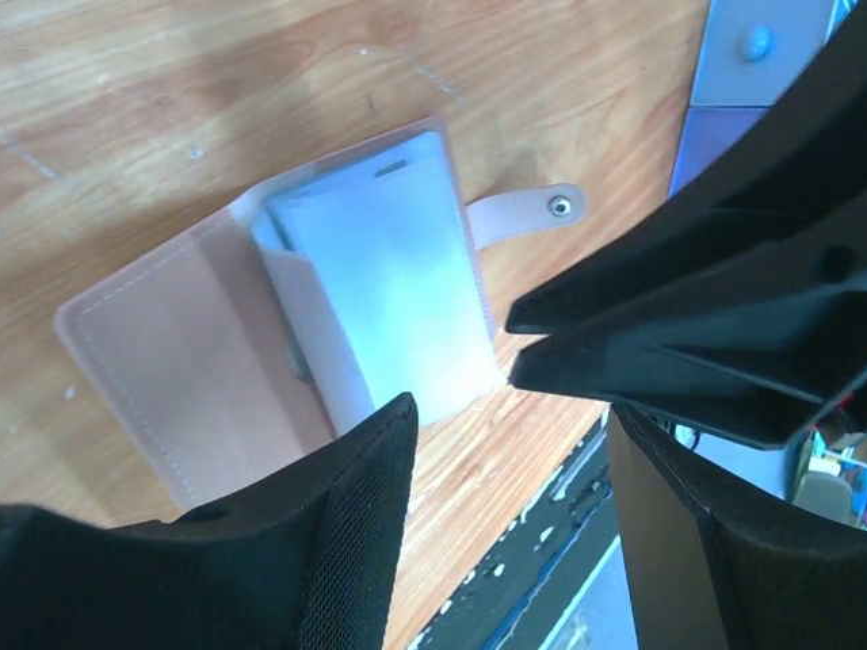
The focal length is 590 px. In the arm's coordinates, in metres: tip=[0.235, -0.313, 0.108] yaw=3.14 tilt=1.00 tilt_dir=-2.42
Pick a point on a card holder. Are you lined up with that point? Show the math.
Card holder: at (180, 335)
Spot straight below the gripper: (348, 342)
Offset right in the image ≈ -0.043 m
Offset up in the image ≈ 0.007 m
Image right, in the arm's axes = (cos(yaw), sin(yaw)) = (cos(3.14), sin(3.14)) = (-1.000, 0.002)
Image up, in the arm's axes = (-sin(yaw), cos(yaw)) = (-0.002, -1.000)
Move = offset right * image right + offset up * image up = -0.043 * (-1.000, 0.002) + 0.007 * (-0.002, -1.000) = (0.043, -0.007) m
Target = tip + move = (0.235, -0.313) + (0.043, -0.007) = (0.278, -0.320) m
Length of the move = sqrt(0.043^2 + (-0.007)^2) = 0.044 m
Lined up (within 0.02 m)? 0.044 >= 0.02, so no
